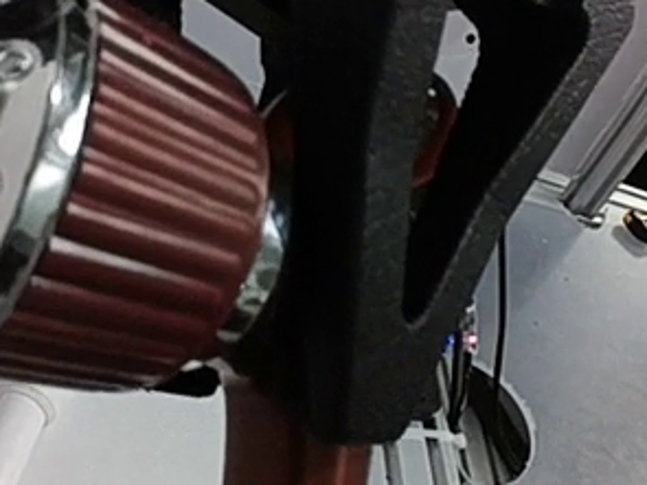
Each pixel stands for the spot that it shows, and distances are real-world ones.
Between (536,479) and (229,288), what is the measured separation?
43.3cm

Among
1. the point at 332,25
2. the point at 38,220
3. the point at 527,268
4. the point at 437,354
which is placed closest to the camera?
the point at 38,220

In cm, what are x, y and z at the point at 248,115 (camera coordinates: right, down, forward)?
(-0.7, -1.1, 6.6)

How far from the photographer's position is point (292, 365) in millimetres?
79

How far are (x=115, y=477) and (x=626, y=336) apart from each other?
0.432 m

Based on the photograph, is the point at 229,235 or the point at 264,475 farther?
the point at 264,475

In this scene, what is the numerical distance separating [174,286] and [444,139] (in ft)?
0.176

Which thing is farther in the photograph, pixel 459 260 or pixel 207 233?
pixel 459 260

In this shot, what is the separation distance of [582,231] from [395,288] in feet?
2.128

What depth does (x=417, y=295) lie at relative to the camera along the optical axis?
9.0cm

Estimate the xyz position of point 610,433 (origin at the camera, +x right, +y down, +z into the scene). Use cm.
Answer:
(20.6, 14.0, 50.2)

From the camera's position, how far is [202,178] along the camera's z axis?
58mm

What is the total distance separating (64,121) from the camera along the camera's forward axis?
0.048 metres

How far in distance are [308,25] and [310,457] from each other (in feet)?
0.154

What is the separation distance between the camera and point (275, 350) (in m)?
0.079

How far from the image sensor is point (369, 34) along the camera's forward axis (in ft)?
0.228

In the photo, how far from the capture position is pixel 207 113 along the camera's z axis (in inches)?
2.36

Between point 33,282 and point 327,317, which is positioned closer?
point 33,282

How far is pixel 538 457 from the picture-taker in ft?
1.506

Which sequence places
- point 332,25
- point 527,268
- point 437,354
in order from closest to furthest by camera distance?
point 332,25 → point 437,354 → point 527,268

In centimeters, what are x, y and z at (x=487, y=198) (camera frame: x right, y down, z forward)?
(2.1, -0.5, 9.3)

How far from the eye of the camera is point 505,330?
0.537 meters

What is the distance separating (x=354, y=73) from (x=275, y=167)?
0.040ft
